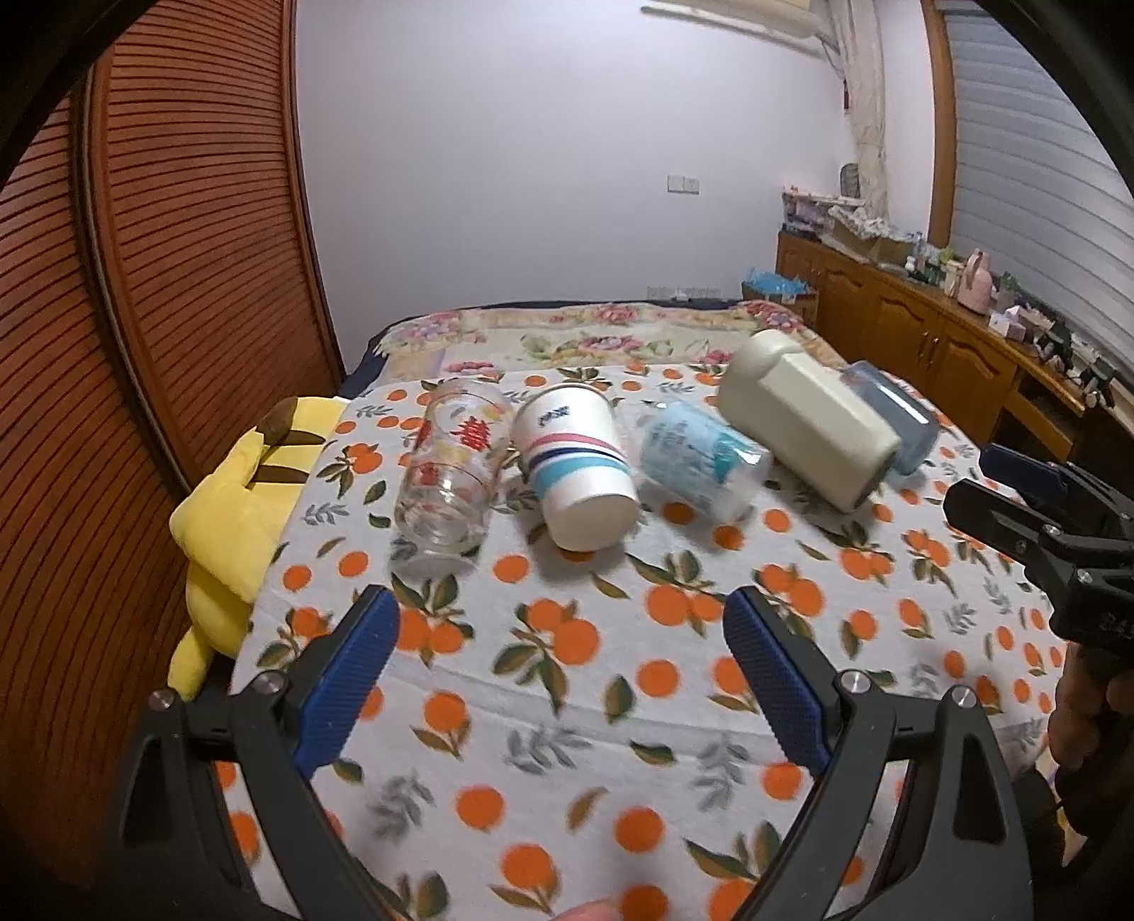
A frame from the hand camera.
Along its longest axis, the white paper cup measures 101 millimetres.
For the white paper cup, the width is 55 millimetres.
